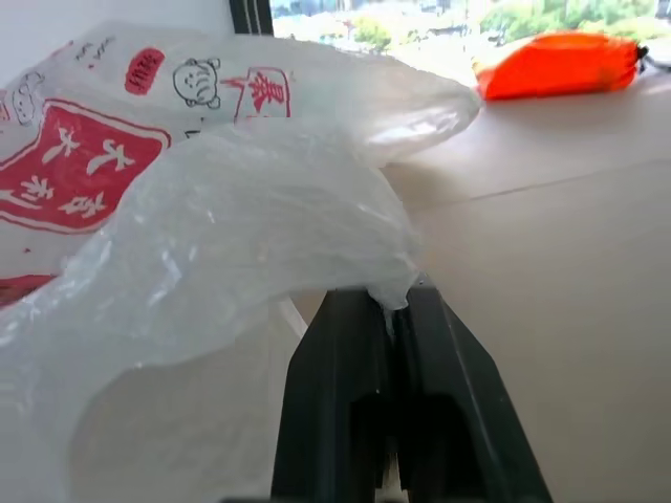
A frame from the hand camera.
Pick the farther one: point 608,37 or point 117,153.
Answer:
Point 608,37 lies farther out.
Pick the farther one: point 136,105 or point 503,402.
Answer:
Point 136,105 lies farther out.
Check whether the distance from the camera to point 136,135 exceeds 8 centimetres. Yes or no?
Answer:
Yes
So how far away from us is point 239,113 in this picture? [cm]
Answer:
19.1 centimetres or so.
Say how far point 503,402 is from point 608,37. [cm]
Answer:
Best guess: 48.3 centimetres.
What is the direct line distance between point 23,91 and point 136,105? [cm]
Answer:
I get 5.3 centimetres.
